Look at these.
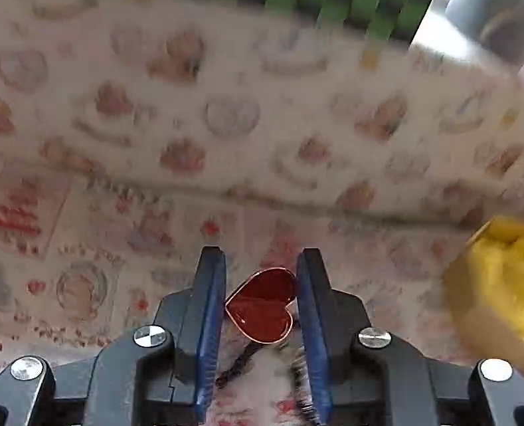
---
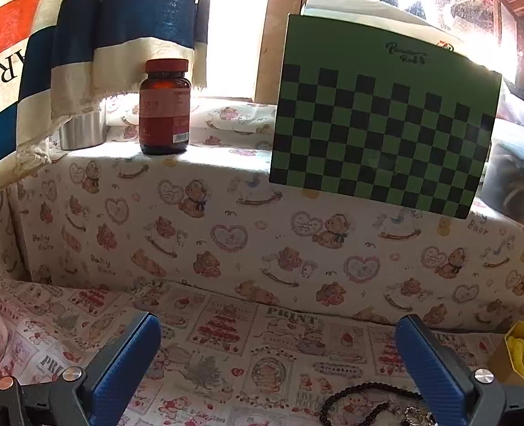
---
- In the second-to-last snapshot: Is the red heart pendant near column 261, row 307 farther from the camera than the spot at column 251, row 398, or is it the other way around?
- That would be the spot at column 251, row 398.
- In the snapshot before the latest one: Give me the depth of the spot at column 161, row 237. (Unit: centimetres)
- Approximately 24.5 centimetres.
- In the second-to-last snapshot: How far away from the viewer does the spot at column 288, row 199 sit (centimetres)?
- Approximately 29.7 centimetres.
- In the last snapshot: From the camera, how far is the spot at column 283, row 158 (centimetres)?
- Looks like 20.5 centimetres.
